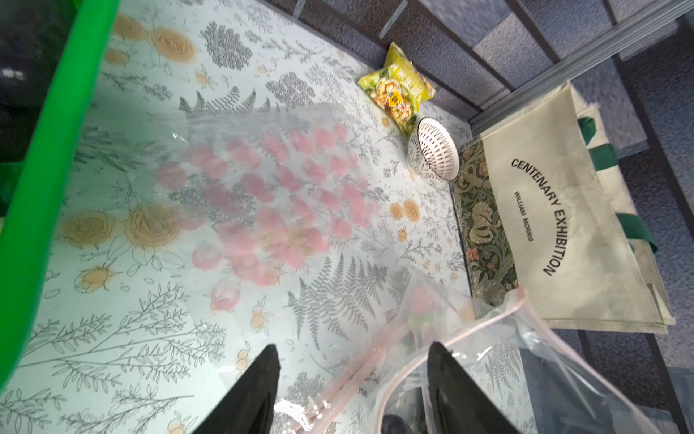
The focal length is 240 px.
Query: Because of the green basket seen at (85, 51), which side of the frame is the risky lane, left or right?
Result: Left.
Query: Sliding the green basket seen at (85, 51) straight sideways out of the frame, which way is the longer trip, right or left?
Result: Right.
